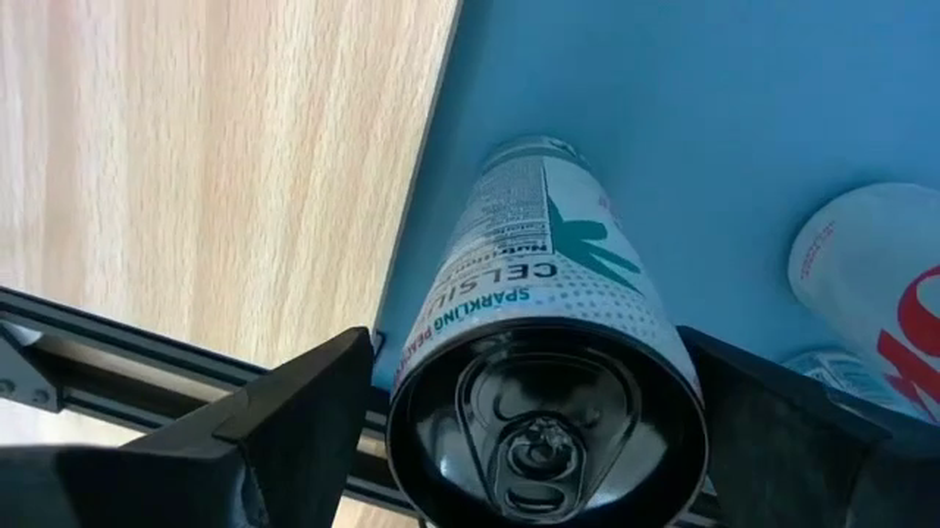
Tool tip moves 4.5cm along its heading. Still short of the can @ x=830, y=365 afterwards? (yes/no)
Yes
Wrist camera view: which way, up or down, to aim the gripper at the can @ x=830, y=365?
Down
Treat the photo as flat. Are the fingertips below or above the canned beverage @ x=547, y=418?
Above
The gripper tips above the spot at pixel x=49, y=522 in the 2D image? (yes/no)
Yes
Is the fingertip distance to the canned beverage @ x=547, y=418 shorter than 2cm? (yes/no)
No
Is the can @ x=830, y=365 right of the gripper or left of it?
Right
